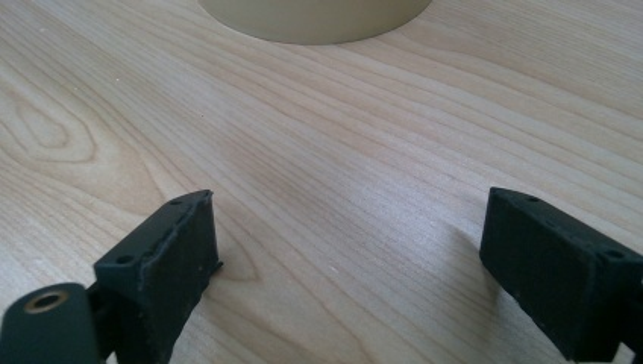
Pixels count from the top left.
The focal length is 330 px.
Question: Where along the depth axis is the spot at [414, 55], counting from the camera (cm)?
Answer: 14.4 cm

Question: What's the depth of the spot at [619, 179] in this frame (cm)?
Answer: 11.5 cm

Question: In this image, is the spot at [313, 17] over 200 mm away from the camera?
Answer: no

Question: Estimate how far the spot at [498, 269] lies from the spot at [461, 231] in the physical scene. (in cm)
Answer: 1.9 cm

